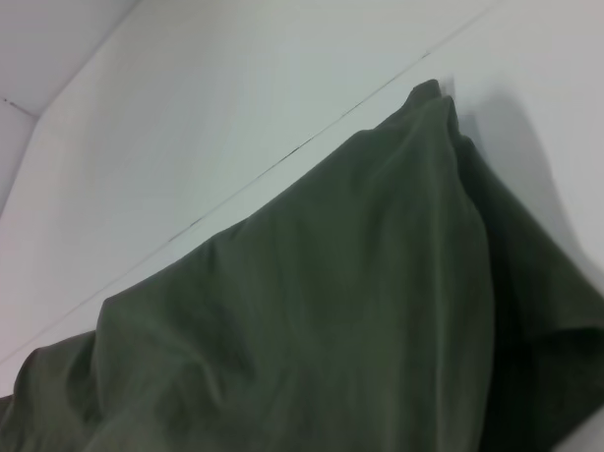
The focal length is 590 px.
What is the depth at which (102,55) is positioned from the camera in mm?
1041

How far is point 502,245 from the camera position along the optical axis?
10.11 inches

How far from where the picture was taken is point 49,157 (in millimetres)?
989

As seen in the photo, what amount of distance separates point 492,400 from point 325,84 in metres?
0.283

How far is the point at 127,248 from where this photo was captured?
22.79 inches

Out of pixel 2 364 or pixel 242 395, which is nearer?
pixel 242 395

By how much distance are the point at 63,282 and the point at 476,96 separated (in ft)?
1.678

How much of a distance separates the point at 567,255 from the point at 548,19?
0.140 m

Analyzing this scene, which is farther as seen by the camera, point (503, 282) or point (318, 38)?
point (318, 38)

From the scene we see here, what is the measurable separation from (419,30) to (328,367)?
0.756ft

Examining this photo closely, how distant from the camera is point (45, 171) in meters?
0.964

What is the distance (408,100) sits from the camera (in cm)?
35.9

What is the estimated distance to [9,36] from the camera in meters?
1.036

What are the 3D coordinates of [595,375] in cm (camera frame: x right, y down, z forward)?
(10.4, 5.3, 21.2)

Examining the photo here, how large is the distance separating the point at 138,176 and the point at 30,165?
20.26 inches

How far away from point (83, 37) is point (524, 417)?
1.031m

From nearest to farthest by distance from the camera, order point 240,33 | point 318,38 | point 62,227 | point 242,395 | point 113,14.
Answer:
point 242,395, point 318,38, point 240,33, point 62,227, point 113,14

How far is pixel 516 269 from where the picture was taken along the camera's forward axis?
24.8 centimetres

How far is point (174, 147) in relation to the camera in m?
0.612

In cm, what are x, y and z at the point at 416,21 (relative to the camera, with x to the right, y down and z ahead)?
(7.6, -13.7, 40.0)

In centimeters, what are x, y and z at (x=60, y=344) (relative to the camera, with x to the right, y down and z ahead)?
(-22.4, 11.0, 55.9)

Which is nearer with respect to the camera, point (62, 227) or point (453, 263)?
point (453, 263)

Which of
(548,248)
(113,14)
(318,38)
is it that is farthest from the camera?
(113,14)
